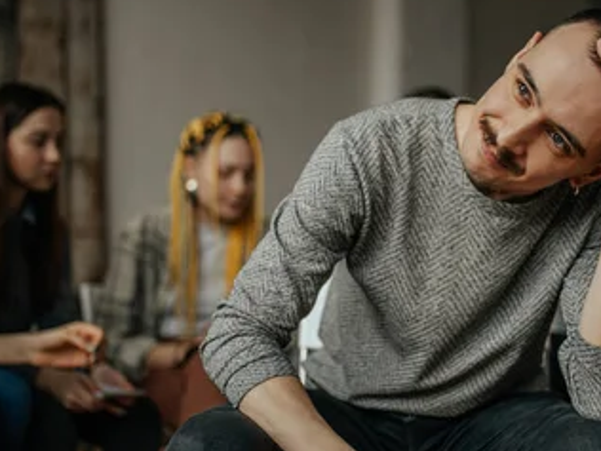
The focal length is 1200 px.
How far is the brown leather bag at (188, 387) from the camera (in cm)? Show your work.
Edge pixels: (147, 395), (202, 365)
True size ≈ 14.2 cm
Size in the image = √((202 − 147)² + (395 − 365)²) = 63 px
Depth = focal length × true size ÷ size in the image = 1200 × 14.2 ÷ 63 = 270.5 cm
